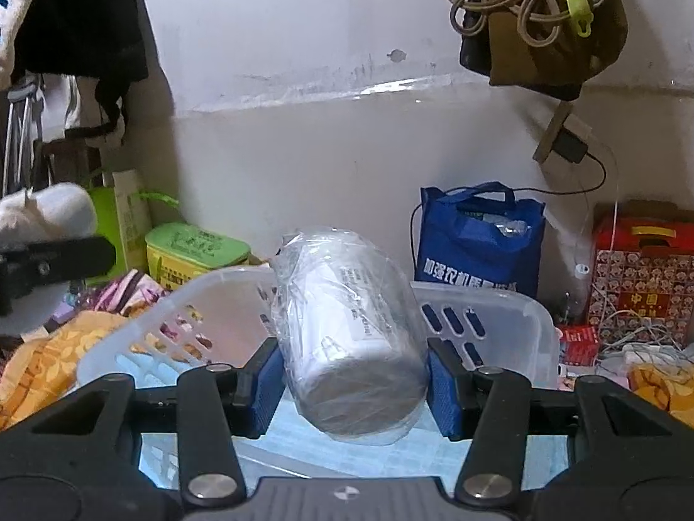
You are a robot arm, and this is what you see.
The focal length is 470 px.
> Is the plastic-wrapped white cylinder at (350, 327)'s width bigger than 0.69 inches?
yes
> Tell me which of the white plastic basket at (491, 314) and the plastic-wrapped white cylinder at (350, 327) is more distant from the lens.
the white plastic basket
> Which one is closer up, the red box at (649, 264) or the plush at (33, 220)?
the plush
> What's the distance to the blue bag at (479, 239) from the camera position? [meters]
0.845 meters
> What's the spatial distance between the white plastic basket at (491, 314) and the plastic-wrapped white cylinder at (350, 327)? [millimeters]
218 millimeters
